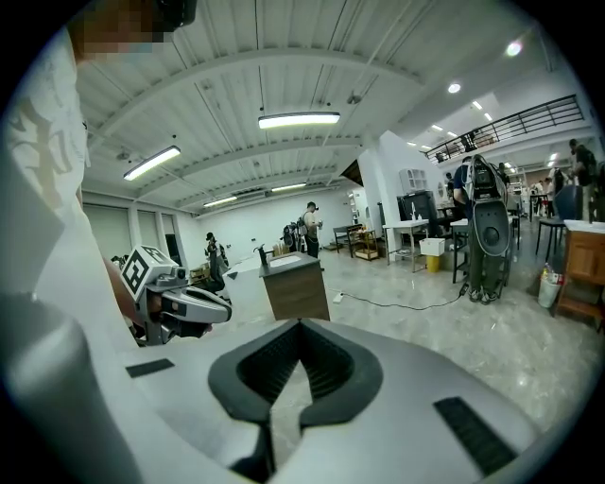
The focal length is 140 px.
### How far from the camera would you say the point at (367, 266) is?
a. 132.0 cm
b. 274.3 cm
b. 274.3 cm

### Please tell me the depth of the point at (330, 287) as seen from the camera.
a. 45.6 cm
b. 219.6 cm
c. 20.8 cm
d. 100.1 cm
b. 219.6 cm

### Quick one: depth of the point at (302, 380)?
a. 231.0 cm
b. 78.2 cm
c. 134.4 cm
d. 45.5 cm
b. 78.2 cm

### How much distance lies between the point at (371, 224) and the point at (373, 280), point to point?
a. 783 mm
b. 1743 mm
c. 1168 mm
b. 1743 mm

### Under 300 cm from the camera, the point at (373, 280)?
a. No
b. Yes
b. Yes

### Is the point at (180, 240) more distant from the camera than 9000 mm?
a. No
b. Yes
a. No

